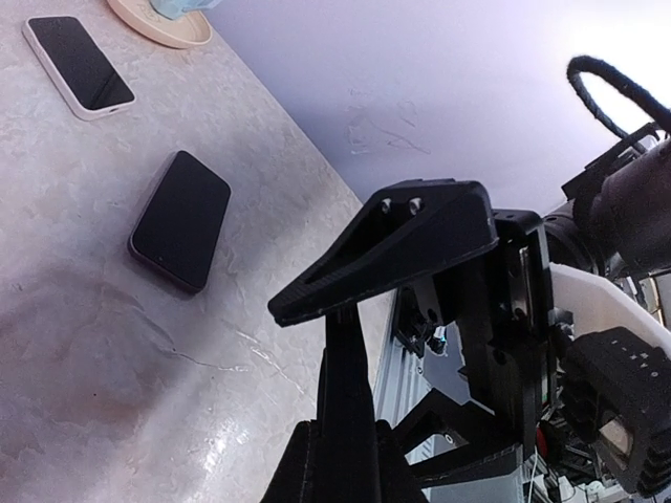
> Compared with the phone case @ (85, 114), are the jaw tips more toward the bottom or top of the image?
bottom
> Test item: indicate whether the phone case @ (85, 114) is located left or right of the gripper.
left
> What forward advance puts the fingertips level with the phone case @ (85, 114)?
8.6 in
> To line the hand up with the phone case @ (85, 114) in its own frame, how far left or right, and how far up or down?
8.5 in left, 3.2 in up
